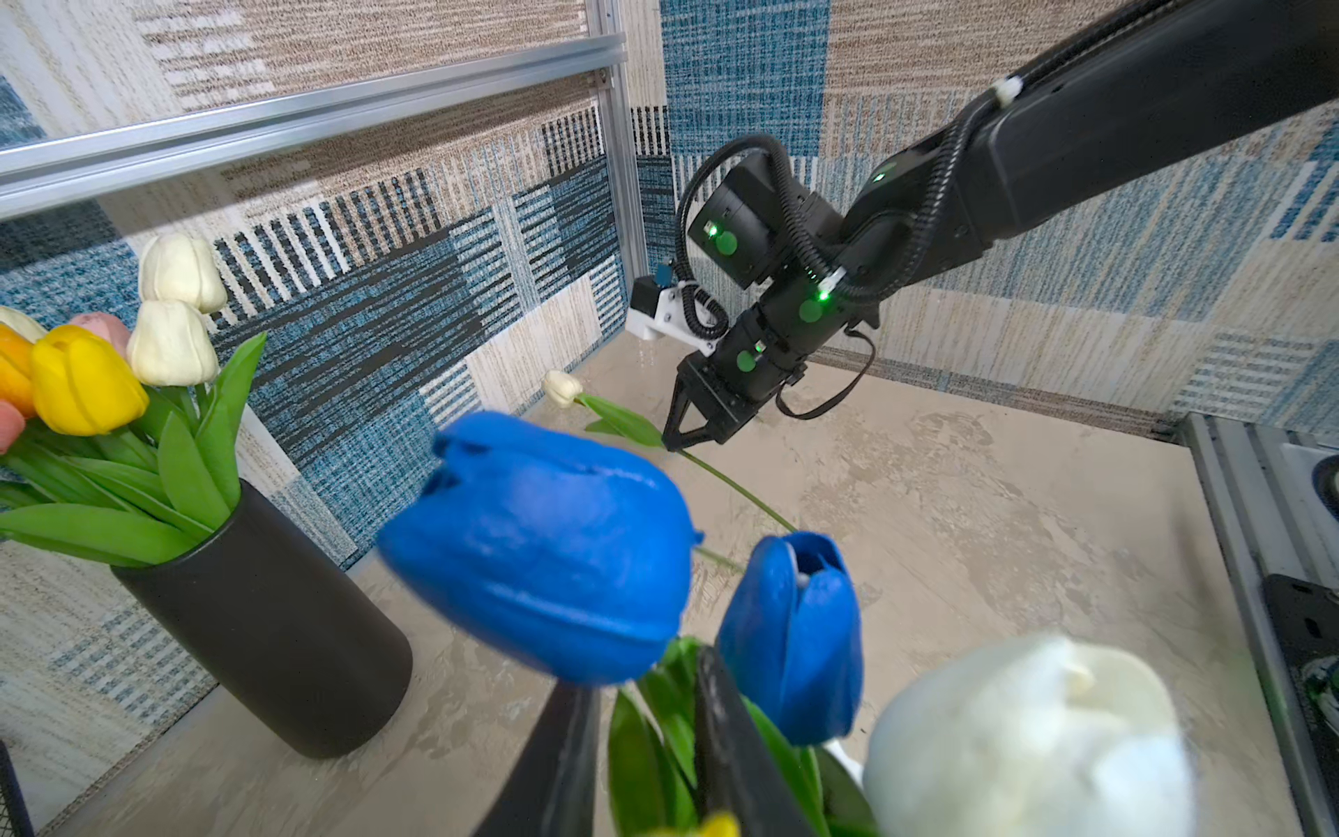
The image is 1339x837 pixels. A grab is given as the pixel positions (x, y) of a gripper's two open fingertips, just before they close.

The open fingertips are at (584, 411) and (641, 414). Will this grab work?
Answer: No

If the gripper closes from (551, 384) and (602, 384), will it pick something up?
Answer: No

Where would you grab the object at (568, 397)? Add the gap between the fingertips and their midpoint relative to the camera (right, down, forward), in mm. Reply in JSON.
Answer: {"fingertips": [[541, 400], [592, 407]], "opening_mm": 59, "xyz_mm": [-78, -1, 476]}

